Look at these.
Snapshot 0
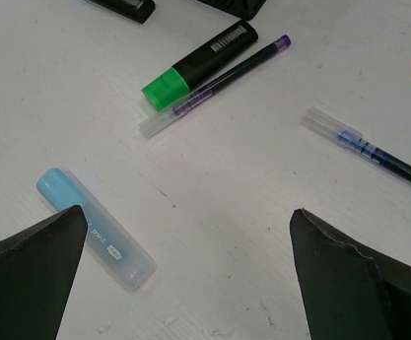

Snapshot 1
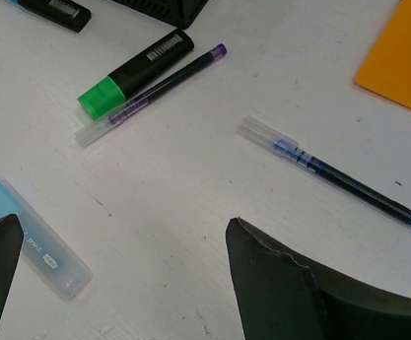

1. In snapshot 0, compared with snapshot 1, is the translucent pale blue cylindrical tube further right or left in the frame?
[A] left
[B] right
[B]
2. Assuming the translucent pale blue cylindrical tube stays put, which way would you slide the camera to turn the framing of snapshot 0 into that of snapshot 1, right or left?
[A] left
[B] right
[B]
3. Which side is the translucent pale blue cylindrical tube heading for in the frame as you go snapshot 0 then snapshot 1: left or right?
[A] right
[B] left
[B]
